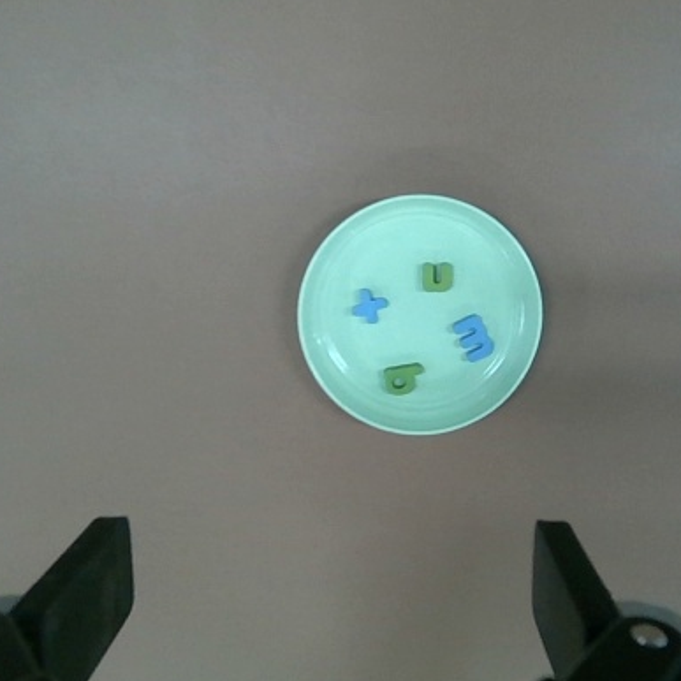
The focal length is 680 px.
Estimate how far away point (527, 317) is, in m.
0.567
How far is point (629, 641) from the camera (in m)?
0.103
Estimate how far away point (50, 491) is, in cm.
60.9
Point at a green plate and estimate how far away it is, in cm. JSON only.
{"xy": [417, 345], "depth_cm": 58.4}
